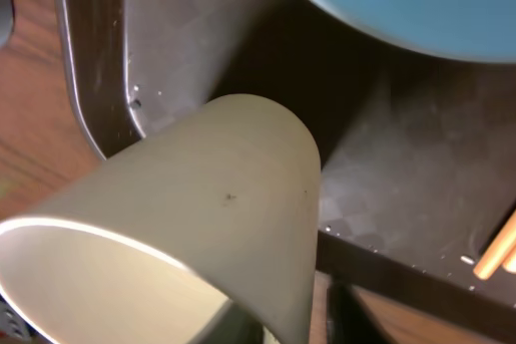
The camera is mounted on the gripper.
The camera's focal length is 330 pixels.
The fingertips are 2.2 inches off the work surface.
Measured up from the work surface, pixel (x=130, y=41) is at 0.0 inches.
